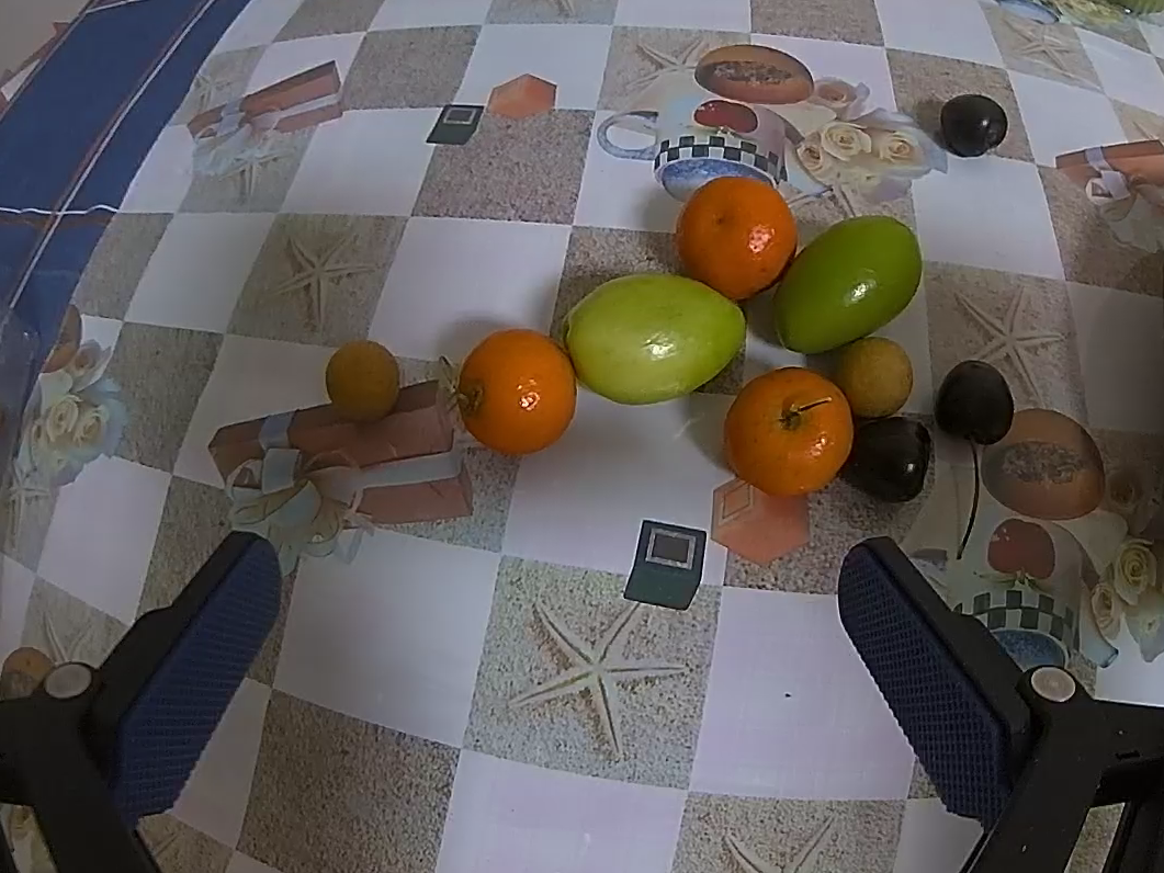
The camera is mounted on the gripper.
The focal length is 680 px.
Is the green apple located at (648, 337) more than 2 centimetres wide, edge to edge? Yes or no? Yes.
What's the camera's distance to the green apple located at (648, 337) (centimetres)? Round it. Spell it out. Nineteen centimetres.
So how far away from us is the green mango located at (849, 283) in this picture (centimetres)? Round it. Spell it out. Nineteen centimetres.
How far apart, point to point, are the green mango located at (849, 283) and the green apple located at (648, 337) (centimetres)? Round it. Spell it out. Six centimetres.
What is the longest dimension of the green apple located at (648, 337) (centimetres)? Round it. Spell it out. Five centimetres.
